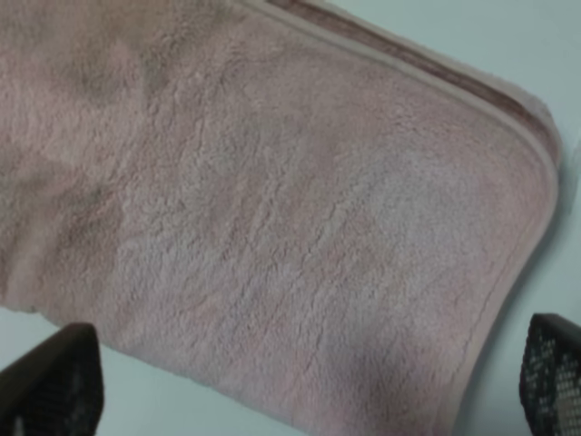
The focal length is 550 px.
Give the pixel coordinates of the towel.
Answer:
(273, 209)

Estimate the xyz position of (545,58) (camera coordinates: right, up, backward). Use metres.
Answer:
(0.111, 0.071, -0.247)

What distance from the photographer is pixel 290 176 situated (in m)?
0.249

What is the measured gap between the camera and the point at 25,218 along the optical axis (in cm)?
26.0

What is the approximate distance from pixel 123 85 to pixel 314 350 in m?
0.148

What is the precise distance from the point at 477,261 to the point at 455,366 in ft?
0.156

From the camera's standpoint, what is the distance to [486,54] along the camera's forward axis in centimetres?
24.8

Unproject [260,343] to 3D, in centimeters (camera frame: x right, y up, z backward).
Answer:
(-1.5, -5.8, -25.9)

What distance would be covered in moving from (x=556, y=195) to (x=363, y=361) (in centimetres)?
10.9

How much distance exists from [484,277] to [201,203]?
130 mm

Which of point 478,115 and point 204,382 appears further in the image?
point 204,382

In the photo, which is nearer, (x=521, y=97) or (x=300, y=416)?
(x=521, y=97)

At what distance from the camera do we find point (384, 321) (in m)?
0.252

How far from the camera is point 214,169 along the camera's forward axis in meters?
0.251

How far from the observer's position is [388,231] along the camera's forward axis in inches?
9.76

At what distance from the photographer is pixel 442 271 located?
248mm

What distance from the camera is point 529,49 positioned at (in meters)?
0.247
